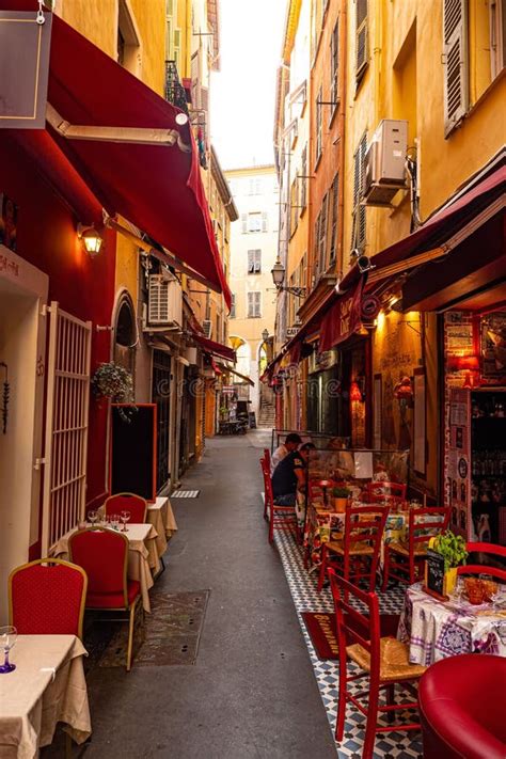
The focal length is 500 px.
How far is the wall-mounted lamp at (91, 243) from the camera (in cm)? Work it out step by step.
Edges: (81, 225), (97, 254)
Physical span ≈ 35.8 cm
Apparent span = √((97 − 81)² + (254 − 225)²) = 33 px
Depth = focal length × physical span ÷ apparent span = 500 × 35.8 ÷ 33 = 542.4 cm
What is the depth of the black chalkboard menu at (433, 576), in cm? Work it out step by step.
Edges: (437, 552), (435, 597)
Physical span ≈ 31.6 cm
Apparent span = √((437 − 435)² + (597 − 552)²) = 45 px
Depth = focal length × physical span ÷ apparent span = 500 × 31.6 ÷ 45 = 351.1 cm
